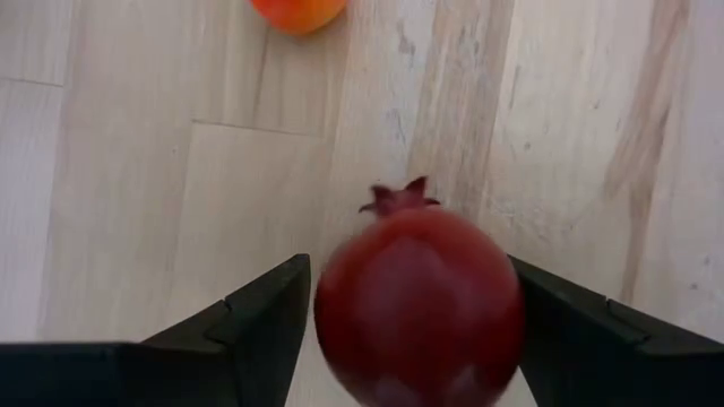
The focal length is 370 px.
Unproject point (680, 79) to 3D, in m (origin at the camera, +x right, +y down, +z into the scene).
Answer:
(0.092, -0.037, 0.107)

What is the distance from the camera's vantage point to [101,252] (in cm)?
12.8

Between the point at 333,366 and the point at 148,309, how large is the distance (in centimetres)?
8.0

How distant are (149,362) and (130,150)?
4.25 inches

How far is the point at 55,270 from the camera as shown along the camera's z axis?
130 millimetres

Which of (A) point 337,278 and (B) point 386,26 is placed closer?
(A) point 337,278

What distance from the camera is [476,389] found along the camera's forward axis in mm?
75

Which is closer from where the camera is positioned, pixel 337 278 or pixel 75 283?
pixel 337 278

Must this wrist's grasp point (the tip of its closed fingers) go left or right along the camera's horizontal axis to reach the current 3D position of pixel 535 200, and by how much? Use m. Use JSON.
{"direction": "right", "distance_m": 0.041}

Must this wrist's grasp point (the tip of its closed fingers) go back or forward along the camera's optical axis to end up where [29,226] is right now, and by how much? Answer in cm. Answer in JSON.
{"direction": "forward", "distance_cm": 2.1}

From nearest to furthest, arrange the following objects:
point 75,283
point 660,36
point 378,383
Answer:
1. point 378,383
2. point 660,36
3. point 75,283

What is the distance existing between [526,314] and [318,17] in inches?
3.79

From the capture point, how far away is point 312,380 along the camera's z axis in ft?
0.407

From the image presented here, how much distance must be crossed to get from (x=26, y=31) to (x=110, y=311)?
10.1 cm

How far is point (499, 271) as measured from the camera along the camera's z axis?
0.264 ft

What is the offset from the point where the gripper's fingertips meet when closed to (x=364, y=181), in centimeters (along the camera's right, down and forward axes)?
(-1.0, -2.6, 0.7)

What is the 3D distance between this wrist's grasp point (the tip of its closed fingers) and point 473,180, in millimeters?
35

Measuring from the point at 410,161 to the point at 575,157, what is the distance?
0.162 ft

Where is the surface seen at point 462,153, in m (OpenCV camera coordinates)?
(0.030, -0.016, 0.113)

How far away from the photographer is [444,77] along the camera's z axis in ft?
0.371

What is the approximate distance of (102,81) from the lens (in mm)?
125

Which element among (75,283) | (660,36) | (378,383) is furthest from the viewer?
(75,283)

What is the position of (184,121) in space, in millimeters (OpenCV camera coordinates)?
(-60, -28, 123)

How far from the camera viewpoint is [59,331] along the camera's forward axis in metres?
0.132

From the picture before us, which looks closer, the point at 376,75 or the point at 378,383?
the point at 378,383

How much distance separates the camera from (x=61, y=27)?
12.5 centimetres
